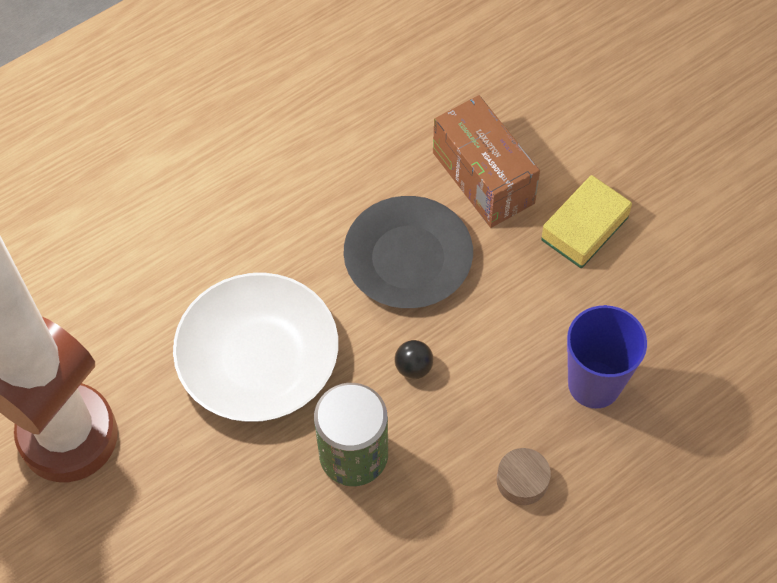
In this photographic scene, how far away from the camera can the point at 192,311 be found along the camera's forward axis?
5.165ft

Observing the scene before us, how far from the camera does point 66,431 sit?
1453 mm

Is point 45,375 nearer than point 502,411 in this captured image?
Yes

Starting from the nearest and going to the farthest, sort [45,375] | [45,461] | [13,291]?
[13,291]
[45,375]
[45,461]

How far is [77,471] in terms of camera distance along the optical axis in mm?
1489

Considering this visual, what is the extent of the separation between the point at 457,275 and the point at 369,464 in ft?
0.867

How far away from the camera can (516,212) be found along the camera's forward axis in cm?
166.0

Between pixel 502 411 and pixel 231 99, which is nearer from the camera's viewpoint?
pixel 502 411

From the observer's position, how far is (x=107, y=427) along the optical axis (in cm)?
150.5

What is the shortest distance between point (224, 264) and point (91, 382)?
20.3 cm

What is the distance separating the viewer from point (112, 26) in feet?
5.909

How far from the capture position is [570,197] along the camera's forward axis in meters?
1.638

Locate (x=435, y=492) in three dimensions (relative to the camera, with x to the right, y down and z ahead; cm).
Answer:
(5.0, 21.2, 150.5)

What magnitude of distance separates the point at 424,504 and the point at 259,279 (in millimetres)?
314

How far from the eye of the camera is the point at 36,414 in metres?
1.355

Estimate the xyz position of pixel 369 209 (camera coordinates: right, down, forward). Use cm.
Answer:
(-2.2, -9.5, 164.9)

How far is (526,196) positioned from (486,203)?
51 millimetres
